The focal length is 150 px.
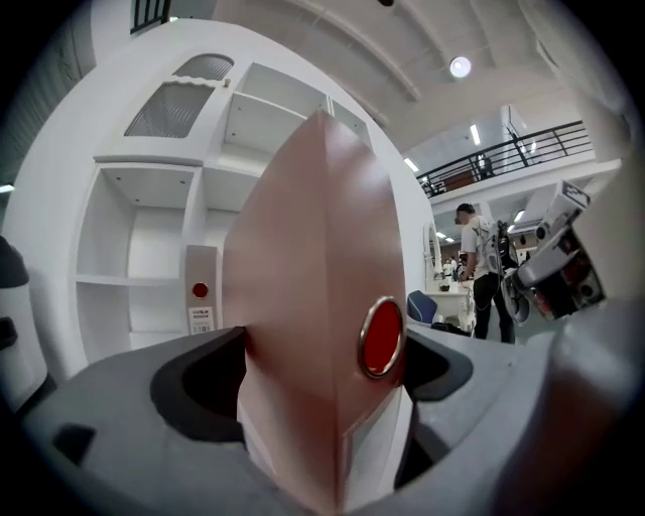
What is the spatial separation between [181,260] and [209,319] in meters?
0.122

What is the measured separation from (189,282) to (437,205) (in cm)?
497.8

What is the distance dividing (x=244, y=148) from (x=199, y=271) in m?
0.595

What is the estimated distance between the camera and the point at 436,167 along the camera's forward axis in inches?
145.07

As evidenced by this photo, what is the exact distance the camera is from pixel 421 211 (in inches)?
69.58

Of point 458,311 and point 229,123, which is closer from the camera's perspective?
point 229,123

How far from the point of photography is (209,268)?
0.808ft

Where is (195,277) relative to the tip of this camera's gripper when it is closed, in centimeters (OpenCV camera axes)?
(-24.0, -0.9, 11.9)

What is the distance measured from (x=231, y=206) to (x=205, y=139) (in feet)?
0.794

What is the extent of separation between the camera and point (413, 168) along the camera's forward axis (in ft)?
13.830

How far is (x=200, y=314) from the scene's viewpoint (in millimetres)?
223

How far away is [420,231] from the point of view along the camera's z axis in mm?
1599

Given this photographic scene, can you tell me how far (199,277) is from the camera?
23.3 cm

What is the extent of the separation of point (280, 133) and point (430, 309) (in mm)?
1657

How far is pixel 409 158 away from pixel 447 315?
16.840ft

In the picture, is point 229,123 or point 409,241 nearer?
point 229,123

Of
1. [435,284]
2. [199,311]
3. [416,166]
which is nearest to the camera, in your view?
[199,311]

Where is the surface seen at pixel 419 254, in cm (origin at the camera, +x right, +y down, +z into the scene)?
(104.0, 0.9, 146.7)

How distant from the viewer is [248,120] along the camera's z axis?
16.68 inches

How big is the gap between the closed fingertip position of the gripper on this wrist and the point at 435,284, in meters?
1.747

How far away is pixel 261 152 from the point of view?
1.949ft

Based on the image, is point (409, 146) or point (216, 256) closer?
point (216, 256)

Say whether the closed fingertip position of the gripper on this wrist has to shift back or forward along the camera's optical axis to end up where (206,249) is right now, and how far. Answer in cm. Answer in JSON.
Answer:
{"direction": "forward", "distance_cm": 13.7}

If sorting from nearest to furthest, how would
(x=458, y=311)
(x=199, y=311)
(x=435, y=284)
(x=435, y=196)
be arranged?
(x=199, y=311)
(x=458, y=311)
(x=435, y=284)
(x=435, y=196)

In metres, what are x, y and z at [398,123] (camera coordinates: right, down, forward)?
(2.426, -4.153, 3.664)

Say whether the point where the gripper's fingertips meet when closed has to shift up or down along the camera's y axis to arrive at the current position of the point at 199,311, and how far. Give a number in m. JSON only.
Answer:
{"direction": "down", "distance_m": 0.053}

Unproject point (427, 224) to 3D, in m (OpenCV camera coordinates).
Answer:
(1.367, -0.382, 1.730)
